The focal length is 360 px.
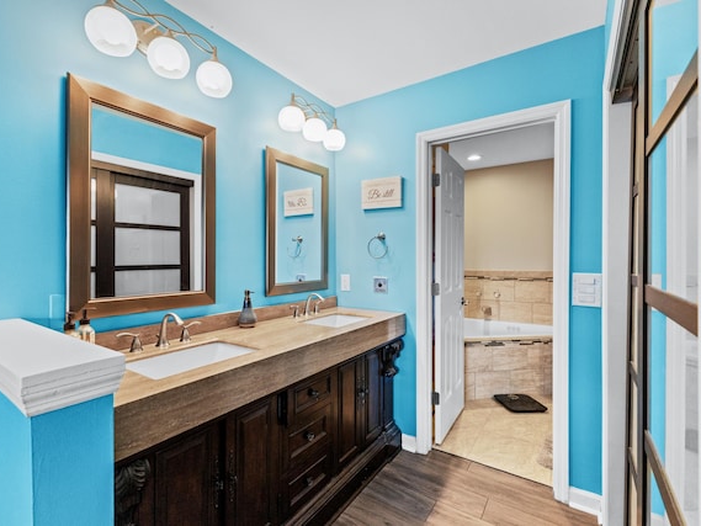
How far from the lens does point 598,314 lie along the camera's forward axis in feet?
6.15

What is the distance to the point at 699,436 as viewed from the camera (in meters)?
0.47

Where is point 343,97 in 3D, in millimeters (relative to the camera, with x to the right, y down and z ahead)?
(-58, -1190, 2584)

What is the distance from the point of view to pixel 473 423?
2780 millimetres

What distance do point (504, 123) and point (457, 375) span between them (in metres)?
1.85

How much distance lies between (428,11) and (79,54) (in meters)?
1.52

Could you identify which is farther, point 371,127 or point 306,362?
point 371,127

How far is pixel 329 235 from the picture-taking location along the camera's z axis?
2669 mm

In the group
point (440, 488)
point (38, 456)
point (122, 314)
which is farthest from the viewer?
point (440, 488)

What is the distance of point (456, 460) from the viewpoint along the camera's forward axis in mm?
2275

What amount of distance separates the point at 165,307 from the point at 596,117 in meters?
2.29

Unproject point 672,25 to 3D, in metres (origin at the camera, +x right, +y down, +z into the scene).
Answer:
(0.65, -0.48, 0.75)

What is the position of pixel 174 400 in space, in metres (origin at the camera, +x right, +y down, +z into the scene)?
(-0.52, 0.41, 1.04)

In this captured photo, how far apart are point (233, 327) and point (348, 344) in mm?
618

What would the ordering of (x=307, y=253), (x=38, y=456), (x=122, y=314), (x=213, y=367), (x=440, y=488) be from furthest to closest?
1. (x=307, y=253)
2. (x=440, y=488)
3. (x=122, y=314)
4. (x=213, y=367)
5. (x=38, y=456)

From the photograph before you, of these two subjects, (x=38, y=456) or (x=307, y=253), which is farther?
(x=307, y=253)

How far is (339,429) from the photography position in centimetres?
188

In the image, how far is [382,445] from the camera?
87.7 inches

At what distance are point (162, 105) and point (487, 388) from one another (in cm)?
323

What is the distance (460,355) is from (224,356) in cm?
198

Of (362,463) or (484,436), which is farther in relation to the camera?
(484,436)

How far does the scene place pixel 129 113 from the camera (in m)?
1.46

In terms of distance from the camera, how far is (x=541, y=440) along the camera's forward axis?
8.28ft
